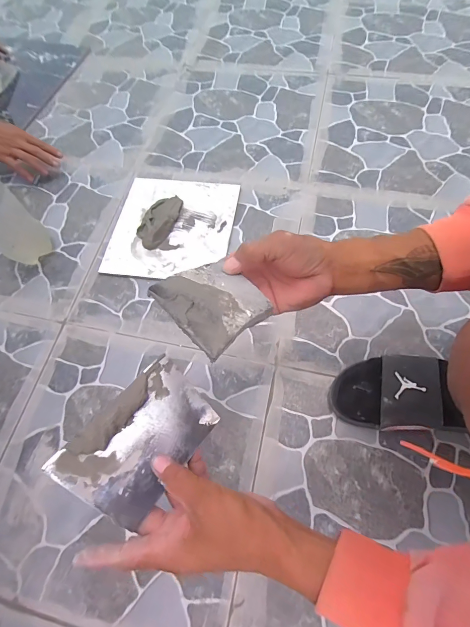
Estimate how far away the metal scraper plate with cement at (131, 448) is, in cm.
29.2
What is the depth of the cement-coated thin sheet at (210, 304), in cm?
28.2
